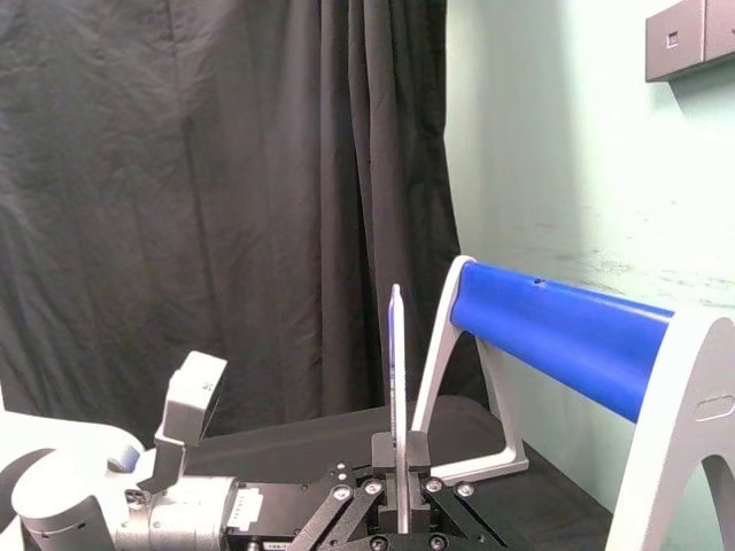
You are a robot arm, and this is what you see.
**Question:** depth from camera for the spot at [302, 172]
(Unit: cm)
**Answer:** 110.4 centimeters

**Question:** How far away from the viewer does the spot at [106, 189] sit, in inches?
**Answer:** 47.0 inches

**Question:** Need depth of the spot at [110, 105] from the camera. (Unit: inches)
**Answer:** 45.5 inches

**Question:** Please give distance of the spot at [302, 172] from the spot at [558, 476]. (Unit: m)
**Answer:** 0.852 meters

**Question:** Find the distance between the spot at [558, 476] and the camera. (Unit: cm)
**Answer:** 53.7 centimeters

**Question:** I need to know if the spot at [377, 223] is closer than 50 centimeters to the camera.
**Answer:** no

